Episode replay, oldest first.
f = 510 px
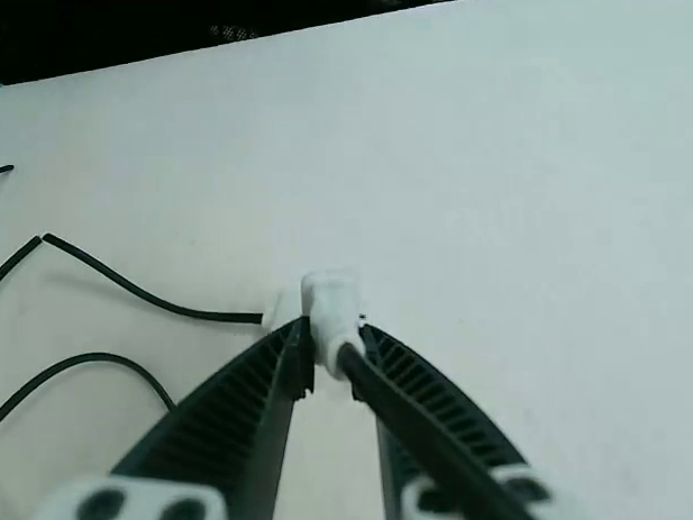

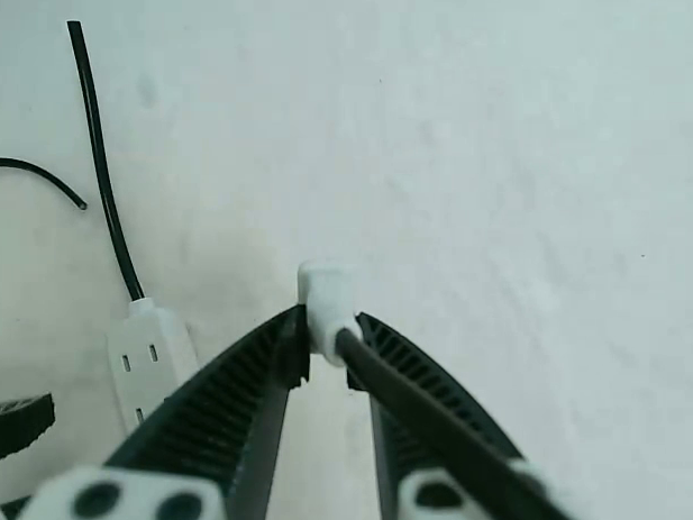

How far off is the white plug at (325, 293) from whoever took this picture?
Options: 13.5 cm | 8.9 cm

13.5 cm

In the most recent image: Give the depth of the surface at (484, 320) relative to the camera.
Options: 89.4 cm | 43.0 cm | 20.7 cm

20.7 cm

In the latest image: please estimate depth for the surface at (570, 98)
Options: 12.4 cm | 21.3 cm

21.3 cm

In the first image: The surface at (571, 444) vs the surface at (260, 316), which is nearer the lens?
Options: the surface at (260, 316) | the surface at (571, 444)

the surface at (571, 444)

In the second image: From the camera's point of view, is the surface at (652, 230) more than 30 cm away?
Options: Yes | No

No

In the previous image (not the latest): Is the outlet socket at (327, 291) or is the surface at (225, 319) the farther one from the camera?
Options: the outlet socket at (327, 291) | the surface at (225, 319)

the surface at (225, 319)

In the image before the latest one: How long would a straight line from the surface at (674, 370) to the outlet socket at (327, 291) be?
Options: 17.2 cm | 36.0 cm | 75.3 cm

17.2 cm

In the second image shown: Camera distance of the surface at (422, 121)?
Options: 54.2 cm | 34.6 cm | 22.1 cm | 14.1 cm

22.1 cm

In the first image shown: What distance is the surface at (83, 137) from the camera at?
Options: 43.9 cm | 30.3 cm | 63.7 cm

30.3 cm

